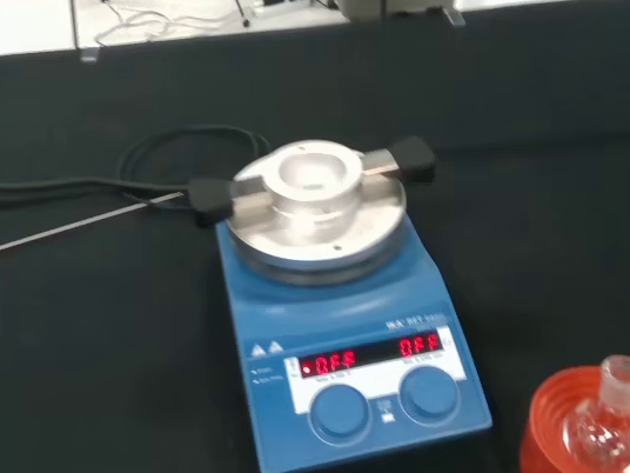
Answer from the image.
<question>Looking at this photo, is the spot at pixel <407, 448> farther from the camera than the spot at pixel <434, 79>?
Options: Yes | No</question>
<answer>No</answer>
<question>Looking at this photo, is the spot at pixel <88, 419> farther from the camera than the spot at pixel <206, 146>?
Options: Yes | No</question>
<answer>No</answer>
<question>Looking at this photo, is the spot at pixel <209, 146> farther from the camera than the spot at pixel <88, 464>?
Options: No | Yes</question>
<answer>Yes</answer>
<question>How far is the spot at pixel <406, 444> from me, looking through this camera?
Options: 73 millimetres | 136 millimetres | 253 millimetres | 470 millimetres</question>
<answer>470 millimetres</answer>
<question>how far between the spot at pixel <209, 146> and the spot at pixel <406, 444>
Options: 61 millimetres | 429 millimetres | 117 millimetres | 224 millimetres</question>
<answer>429 millimetres</answer>
